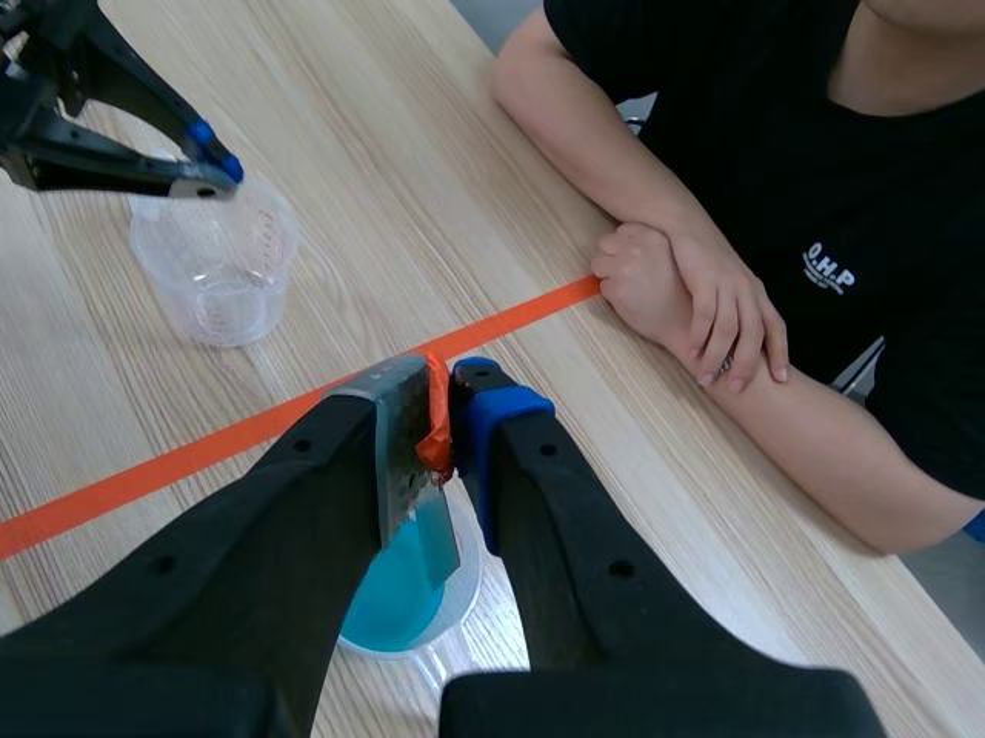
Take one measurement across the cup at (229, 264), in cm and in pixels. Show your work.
True size ≈ 8.3 cm
Opposite edges: (149, 276), (295, 256)
Apparent size = sqrt((295 - 149)^2 + (276 - 256)^2) = 147 px
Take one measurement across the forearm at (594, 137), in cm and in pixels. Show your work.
True size ≈ 7.4 cm
Opposite edges: (558, 169), (619, 117)
Apparent size = sqrt((619 - 558)^2 + (169 - 117)^2) = 80 px
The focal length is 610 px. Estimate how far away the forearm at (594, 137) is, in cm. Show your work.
Depth = focal length * true size / apparent size = 610 * 7.4 / 80 = 56.4 cm
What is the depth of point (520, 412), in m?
0.10
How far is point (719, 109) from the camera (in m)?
0.54
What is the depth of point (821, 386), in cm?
50.9
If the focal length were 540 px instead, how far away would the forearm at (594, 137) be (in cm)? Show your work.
Depth = focal length * true size / apparent size = 540 * 7.4 / 80 = 50.0 cm
